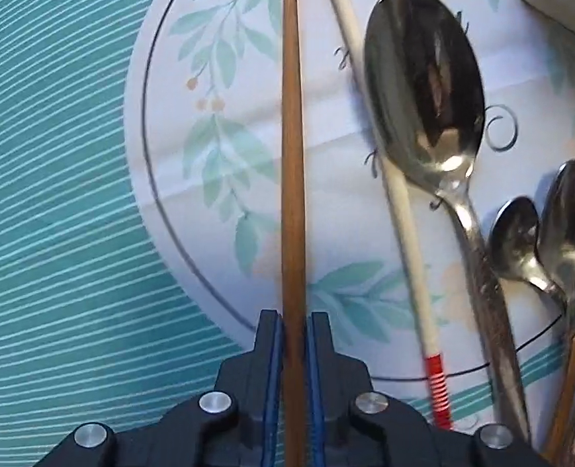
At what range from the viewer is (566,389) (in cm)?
14.8

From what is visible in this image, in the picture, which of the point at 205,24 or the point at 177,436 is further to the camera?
the point at 205,24

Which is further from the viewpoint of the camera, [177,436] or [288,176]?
[288,176]

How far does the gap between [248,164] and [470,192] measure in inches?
3.49

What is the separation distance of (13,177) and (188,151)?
0.09 metres

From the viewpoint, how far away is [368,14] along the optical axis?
0.469 ft

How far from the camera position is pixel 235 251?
15.4 cm

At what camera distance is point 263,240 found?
0.15m

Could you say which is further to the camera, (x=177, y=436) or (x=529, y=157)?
(x=529, y=157)

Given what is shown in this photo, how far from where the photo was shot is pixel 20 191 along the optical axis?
153mm

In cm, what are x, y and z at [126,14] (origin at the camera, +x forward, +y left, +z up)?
(14.6, 7.1, 9.4)

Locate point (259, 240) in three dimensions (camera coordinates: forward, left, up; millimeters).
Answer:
(153, 11, -3)

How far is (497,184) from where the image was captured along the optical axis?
5.84 inches

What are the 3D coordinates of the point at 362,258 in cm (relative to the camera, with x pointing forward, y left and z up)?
(15.3, -2.9, -1.0)

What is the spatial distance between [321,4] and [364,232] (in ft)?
0.31

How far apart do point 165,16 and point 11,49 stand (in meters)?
0.08

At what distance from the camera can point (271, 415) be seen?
0.08 m

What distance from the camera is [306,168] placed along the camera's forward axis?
0.492ft

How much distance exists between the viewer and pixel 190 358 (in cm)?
15.7

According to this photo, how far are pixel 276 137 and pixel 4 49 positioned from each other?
0.15 metres

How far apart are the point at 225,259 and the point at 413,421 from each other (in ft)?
0.33
